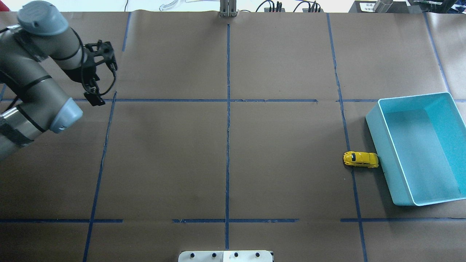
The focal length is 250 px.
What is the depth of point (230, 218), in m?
0.76
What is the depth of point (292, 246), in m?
0.73
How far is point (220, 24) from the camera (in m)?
1.02
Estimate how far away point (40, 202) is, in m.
0.76
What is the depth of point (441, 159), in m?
0.83
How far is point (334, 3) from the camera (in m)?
1.21
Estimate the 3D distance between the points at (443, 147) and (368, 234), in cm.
39.5
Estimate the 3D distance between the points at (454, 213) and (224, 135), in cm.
74.0
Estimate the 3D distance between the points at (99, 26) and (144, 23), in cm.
17.9
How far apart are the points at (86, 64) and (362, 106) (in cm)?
86.3
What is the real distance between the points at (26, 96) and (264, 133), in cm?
62.8
